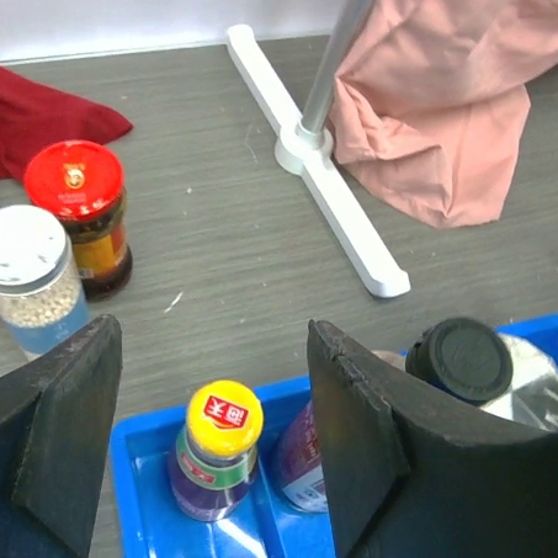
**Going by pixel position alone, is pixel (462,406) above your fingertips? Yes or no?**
No

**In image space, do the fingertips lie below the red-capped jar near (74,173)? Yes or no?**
Yes

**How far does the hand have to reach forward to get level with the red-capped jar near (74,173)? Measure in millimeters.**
197 mm

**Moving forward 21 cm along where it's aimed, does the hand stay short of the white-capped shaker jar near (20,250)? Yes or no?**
No

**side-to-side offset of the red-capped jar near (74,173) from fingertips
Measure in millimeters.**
Left: 97 mm

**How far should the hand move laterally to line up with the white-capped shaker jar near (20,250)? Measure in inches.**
Left: 4.5 in

